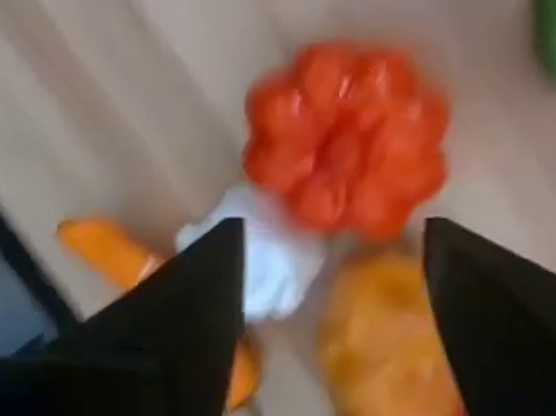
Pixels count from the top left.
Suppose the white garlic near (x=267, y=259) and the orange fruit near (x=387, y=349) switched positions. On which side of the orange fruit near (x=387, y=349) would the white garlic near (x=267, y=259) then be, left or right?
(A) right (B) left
A
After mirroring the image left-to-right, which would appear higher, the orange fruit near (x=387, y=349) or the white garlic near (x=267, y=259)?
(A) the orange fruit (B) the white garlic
B
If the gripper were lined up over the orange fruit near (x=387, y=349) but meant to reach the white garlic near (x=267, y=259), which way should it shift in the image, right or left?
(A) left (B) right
A
